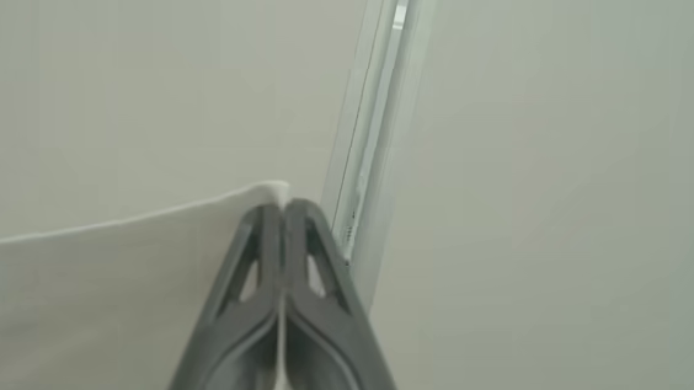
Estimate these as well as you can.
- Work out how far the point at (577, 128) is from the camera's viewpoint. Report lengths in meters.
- 0.656 m
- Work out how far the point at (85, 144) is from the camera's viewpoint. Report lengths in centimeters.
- 67.9 cm
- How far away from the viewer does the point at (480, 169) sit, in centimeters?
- 65.5 cm
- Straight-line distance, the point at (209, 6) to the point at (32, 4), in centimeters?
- 23.0 cm
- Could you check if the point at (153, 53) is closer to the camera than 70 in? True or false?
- True
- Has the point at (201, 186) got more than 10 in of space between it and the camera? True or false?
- True
